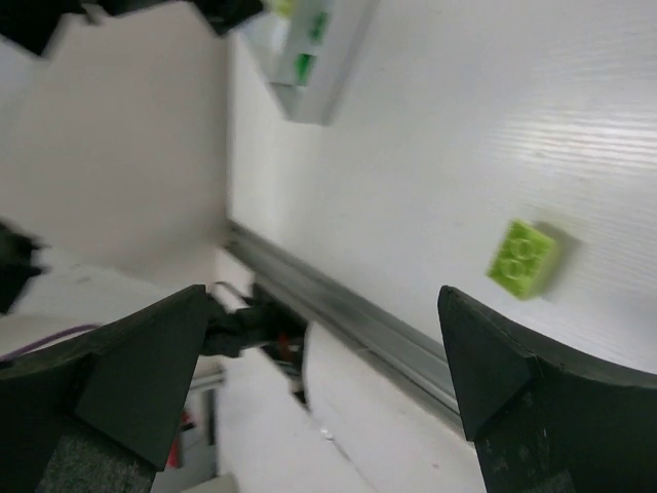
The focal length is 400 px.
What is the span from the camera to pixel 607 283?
0.240 metres

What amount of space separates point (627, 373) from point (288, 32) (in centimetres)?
49.7

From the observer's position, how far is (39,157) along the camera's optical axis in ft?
2.153

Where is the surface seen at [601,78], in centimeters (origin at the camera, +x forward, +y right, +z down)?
(23.4, 15.5, -9.7)

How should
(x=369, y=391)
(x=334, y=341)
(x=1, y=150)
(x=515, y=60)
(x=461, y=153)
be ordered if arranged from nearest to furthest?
(x=515, y=60) → (x=461, y=153) → (x=369, y=391) → (x=334, y=341) → (x=1, y=150)

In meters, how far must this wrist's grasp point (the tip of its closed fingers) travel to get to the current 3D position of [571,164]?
0.197

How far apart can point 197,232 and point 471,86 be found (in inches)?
25.72

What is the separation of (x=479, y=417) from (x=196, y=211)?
784 millimetres

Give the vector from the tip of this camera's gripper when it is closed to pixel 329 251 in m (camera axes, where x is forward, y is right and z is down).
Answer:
(0.352, -0.005, -0.010)

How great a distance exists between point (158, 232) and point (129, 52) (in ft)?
1.057

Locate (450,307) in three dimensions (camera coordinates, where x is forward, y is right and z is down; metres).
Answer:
(0.134, 0.038, 0.021)

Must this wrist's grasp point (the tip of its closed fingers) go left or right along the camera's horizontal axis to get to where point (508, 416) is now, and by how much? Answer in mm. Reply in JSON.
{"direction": "right", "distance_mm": 44}

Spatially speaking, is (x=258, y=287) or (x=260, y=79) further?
(x=258, y=287)

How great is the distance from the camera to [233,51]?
720 millimetres

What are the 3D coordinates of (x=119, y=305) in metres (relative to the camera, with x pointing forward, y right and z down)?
(0.460, -0.251, 0.071)

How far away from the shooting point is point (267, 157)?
2.079ft

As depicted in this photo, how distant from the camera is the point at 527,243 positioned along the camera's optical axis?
25.9cm

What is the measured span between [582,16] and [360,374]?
37.5 cm

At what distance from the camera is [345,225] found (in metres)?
0.467

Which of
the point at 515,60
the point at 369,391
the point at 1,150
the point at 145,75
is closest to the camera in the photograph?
the point at 515,60

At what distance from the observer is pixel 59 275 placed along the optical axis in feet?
1.335

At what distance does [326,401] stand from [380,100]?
1.228 feet

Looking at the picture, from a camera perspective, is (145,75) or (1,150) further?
(145,75)

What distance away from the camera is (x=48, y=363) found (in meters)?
0.075

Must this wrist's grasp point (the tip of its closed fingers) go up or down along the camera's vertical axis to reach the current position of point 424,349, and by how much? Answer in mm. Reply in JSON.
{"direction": "down", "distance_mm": 81}

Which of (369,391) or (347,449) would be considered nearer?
(369,391)

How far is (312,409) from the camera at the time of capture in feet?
1.849
